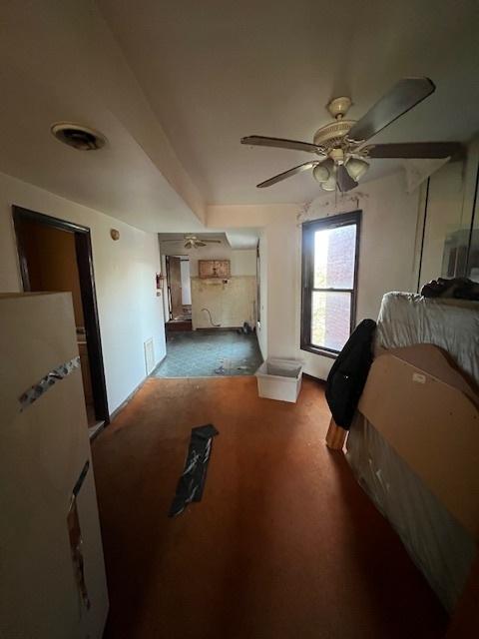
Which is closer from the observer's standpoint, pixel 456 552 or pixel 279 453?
pixel 456 552

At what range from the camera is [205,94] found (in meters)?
1.25

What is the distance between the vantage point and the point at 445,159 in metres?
1.79

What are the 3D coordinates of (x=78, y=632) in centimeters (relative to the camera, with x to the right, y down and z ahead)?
(-53, 103, 78)

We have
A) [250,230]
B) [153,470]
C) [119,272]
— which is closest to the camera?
[153,470]

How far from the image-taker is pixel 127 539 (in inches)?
53.8

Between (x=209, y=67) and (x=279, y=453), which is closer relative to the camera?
(x=209, y=67)

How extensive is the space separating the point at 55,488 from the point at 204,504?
1.16 meters

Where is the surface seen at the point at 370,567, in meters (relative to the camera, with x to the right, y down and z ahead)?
(0.67, 1.27, 1.21)

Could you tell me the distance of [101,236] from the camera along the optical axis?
2.48m

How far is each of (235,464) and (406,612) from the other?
1.16m

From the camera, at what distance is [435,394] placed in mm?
1084

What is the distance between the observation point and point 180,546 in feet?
4.33

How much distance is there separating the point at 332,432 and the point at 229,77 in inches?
98.7

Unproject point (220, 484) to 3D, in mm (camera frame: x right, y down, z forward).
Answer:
(-141, 1196, 1710)

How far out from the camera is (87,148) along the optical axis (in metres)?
1.19

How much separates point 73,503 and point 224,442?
58.9 inches

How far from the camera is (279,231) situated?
3.24 m

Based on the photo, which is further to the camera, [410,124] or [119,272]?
[119,272]

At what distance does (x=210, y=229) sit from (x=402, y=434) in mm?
3177

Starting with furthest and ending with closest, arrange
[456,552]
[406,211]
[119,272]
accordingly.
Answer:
[119,272], [406,211], [456,552]

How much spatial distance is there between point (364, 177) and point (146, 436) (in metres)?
3.36

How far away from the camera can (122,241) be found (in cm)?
292
